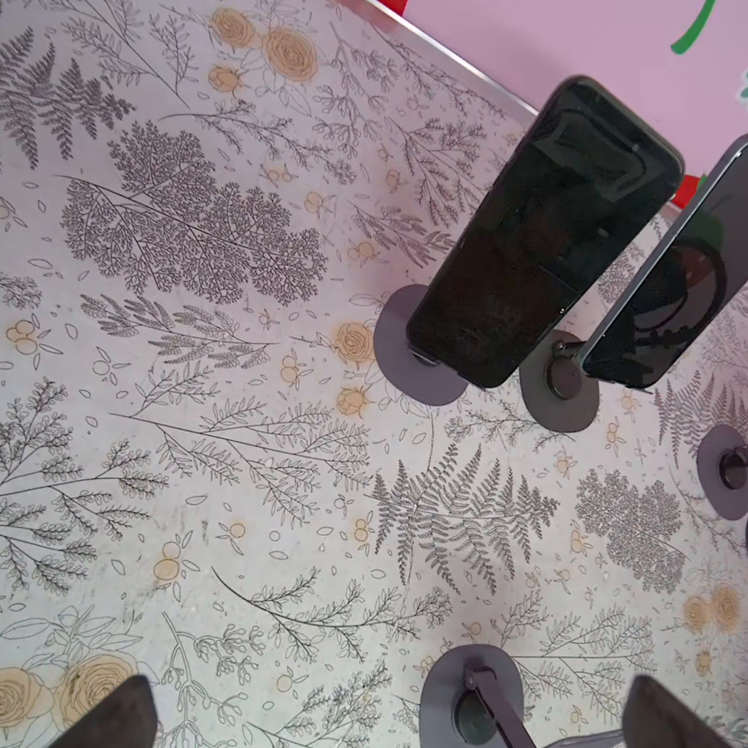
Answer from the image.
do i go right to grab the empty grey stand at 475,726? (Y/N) Y
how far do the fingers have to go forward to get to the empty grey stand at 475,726 0.14 m.
